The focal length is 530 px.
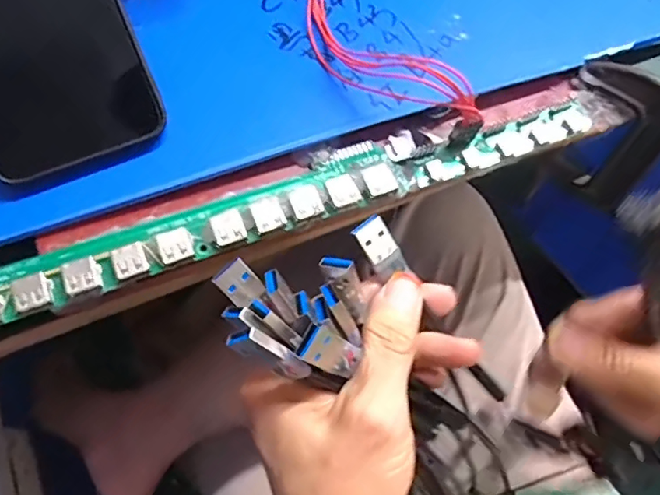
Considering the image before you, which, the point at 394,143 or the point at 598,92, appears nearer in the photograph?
the point at 394,143

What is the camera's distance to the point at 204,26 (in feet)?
0.880

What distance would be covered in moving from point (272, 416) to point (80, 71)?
19.4 centimetres

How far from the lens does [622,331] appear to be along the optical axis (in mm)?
226

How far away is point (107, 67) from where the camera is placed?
0.265m

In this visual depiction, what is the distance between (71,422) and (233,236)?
384mm

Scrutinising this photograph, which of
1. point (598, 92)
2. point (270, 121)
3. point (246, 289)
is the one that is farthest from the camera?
point (598, 92)

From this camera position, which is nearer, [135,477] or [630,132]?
[630,132]

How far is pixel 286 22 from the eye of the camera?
27.5 cm

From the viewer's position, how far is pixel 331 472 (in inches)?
6.77

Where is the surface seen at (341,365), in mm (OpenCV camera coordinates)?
(4, 40, 181)

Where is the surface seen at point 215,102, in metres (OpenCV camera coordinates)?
(-0.056, -0.070, 0.253)

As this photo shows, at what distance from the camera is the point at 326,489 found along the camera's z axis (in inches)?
6.77

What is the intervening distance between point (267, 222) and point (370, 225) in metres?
0.052

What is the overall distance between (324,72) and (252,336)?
0.154m

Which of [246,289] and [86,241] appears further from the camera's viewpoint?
[86,241]

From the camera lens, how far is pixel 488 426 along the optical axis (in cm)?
39.9

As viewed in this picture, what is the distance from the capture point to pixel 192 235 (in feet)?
0.745

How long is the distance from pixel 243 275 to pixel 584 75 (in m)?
0.218

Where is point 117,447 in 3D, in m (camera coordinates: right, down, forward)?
(-0.195, 0.184, 0.476)

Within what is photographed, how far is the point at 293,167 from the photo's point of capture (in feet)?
0.821

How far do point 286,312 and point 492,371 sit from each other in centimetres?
27.0

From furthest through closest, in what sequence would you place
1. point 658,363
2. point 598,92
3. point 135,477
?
point 135,477
point 598,92
point 658,363
